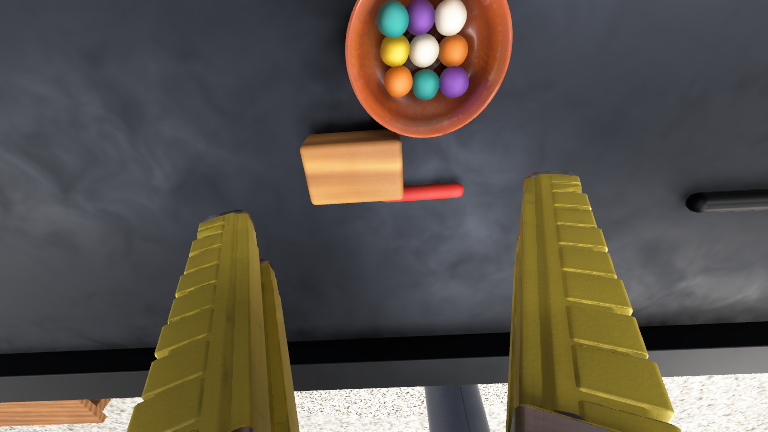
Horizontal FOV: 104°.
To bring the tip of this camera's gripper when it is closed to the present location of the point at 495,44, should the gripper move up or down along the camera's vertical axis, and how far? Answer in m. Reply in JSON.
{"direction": "up", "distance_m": 0.135}

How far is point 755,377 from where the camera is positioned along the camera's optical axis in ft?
6.81

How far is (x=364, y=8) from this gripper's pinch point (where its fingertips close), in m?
0.16

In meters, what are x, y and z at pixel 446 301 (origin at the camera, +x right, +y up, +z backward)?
(0.087, -0.119, -0.419)

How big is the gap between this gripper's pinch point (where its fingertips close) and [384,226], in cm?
20.5

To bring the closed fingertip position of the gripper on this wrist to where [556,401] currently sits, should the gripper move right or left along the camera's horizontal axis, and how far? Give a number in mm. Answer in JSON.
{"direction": "right", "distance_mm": 29}

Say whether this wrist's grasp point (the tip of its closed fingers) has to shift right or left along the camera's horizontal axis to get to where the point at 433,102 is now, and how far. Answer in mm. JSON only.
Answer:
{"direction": "right", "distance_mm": 42}

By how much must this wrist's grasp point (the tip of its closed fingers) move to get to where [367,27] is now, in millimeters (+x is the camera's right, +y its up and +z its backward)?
(-14, 150, -83)

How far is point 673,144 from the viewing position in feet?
0.99

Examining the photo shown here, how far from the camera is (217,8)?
24.0 cm

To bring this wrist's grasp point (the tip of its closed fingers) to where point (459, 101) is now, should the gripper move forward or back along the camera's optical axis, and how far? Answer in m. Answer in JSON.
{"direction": "forward", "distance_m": 0.111}

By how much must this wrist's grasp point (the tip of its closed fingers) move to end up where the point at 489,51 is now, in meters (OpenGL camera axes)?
(0.080, 0.135, -0.087)

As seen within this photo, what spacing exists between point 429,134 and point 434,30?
0.08m

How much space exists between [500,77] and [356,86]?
108 millimetres

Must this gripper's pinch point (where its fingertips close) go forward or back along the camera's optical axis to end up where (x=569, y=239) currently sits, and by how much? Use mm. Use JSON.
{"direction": "back", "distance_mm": 58}

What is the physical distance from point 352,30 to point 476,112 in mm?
110

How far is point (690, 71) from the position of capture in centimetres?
26.6

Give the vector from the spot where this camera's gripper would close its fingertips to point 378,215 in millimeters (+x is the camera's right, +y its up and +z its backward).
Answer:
(-8, 7, -197)

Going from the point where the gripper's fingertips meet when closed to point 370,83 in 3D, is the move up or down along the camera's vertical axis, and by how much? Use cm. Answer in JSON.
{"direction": "up", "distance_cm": 11.7}

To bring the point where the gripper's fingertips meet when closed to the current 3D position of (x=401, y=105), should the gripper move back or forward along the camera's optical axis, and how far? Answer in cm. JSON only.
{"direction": "forward", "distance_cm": 11.8}
